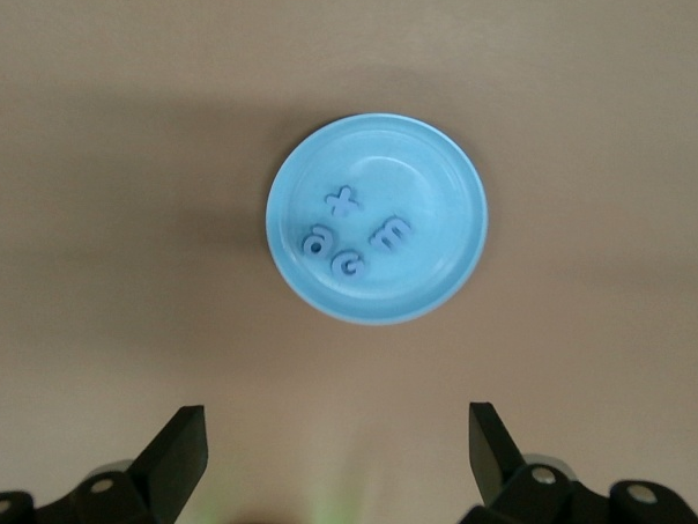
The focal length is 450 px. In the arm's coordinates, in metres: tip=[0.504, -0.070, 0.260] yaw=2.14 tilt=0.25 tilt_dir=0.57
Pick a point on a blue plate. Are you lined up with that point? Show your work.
Blue plate: pixel (376, 218)
Where the gripper would land: (351, 212)
Gap right in the image ≈ 0.023 m
Gap up in the image ≈ -0.006 m
Image right, in the arm's axes = (cos(yaw), sin(yaw)) = (cos(2.14), sin(2.14)) = (-0.539, 0.842)
Image up, in the arm's axes = (-sin(yaw), cos(yaw)) = (-0.842, -0.539)
Move = gap right × image right + gap up × image up = 0.023 × (-0.539, 0.842) + (-0.006) × (-0.842, -0.539) = (-0.007, 0.023) m
Target = tip + move = (0.504, -0.070) + (-0.007, 0.023) = (0.497, -0.047) m
Distance to move = √((-0.007)² + 0.023²) = 0.024 m
Lined up (within 0.02 m)? 0.024 ≥ 0.02, so no
